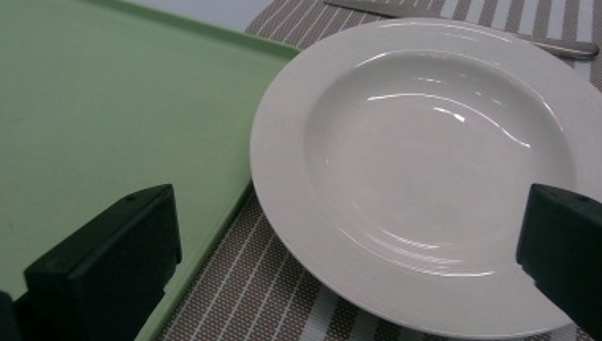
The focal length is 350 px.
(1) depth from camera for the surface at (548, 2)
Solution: About 0.308 meters.
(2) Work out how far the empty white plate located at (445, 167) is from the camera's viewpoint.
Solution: About 0.212 meters.
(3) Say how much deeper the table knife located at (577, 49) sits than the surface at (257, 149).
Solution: About 0.068 meters.
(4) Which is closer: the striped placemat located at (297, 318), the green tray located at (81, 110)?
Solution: The striped placemat.
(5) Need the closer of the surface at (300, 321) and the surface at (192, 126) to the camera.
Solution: The surface at (300, 321).
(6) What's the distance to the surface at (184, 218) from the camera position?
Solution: About 0.211 meters.
